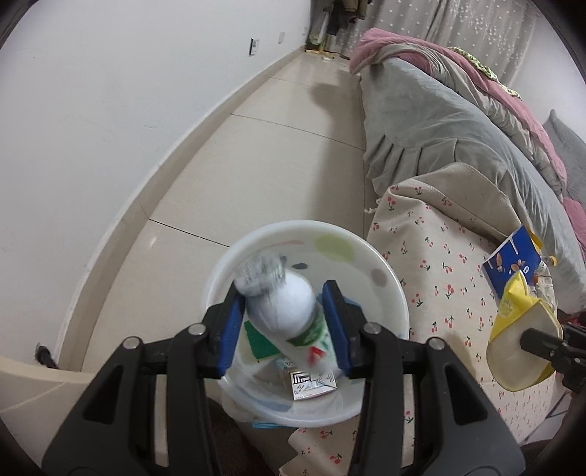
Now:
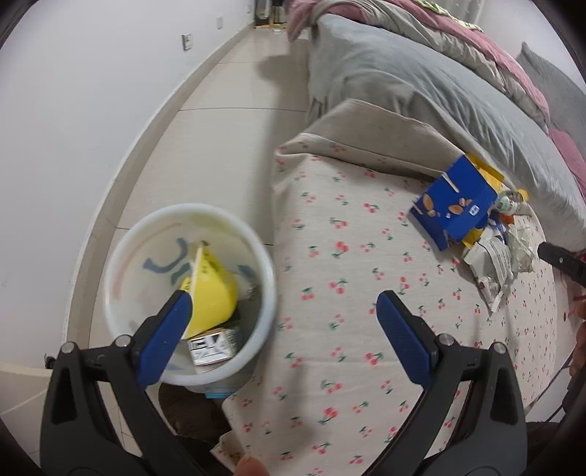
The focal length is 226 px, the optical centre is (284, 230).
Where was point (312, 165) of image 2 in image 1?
[426, 212]
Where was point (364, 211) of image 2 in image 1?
[460, 260]
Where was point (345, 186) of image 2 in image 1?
[448, 236]
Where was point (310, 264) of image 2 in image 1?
[434, 301]
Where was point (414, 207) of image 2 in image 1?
[487, 262]
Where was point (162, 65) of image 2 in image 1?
[228, 62]
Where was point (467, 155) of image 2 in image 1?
[524, 225]
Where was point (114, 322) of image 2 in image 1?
hidden
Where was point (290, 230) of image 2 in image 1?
[416, 270]
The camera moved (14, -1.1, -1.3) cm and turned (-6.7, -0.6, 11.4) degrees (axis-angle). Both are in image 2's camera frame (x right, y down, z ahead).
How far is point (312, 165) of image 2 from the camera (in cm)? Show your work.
In image 1: (426, 212)
Lens distortion: too large to triangulate
Depth ≈ 24.9 cm
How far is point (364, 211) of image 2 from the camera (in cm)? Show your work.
In image 1: (460, 260)
Lens distortion: too large to triangulate
Depth ≈ 23.3 cm
